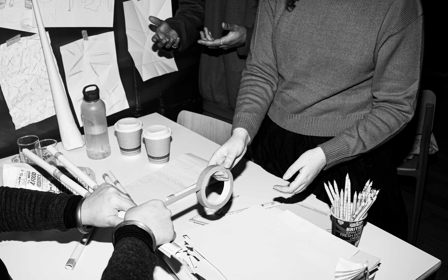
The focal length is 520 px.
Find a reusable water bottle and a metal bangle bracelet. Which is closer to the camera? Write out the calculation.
Reusable water bottle: pixel (94, 123), depth ~ 145.2 cm
Metal bangle bracelet: pixel (138, 225), depth ~ 97.7 cm
Compare the depths: 97.7 < 145.2
Closer to the camera: metal bangle bracelet
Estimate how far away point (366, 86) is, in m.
1.31
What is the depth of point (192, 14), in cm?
178.3
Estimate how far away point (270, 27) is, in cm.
139.2
